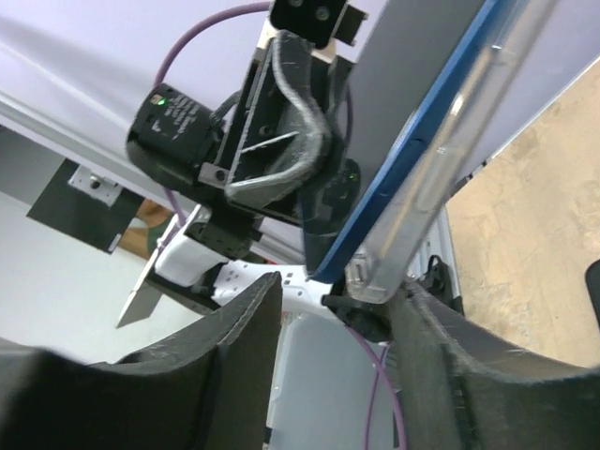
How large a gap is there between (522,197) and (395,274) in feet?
1.425

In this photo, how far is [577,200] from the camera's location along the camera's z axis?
0.393 meters

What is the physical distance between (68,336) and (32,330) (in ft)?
0.594

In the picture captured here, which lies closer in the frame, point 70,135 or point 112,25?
point 112,25

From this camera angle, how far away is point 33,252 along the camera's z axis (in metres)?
2.661

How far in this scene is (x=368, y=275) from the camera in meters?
0.119

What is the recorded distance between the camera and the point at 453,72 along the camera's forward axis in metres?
0.088

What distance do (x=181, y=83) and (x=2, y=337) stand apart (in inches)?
89.04

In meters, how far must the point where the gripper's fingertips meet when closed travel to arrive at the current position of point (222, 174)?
0.110

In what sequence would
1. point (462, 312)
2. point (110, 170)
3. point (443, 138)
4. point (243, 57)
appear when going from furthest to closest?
point (110, 170) > point (243, 57) > point (462, 312) > point (443, 138)

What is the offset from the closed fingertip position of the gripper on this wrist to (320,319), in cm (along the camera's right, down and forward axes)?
(3.3, 17.3, 72.0)

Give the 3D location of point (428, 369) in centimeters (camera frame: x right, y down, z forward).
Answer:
(2.4, 2.7, 7.5)

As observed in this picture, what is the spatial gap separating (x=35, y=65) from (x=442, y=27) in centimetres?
91.9

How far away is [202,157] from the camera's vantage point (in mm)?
299

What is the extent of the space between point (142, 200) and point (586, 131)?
1098 millimetres

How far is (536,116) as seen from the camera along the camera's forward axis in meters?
0.573

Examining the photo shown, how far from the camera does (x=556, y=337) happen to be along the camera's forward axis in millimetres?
341

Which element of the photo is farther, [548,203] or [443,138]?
[548,203]

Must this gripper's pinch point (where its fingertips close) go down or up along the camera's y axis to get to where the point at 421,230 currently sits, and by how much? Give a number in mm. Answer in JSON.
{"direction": "up", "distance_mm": 27}

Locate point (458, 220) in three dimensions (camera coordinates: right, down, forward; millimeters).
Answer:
(233, -6, 576)

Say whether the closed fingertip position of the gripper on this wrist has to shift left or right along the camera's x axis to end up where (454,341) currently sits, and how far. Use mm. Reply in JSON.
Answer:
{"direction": "right", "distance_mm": 19}

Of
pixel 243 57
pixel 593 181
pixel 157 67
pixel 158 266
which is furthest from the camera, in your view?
pixel 157 67

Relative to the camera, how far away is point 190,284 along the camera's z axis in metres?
0.550

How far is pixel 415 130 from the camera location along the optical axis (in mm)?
95

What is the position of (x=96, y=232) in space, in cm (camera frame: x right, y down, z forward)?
(-55.9, 2.3, 117.1)

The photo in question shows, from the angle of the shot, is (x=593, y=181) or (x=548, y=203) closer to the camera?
(x=593, y=181)

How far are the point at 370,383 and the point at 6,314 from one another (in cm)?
251.7
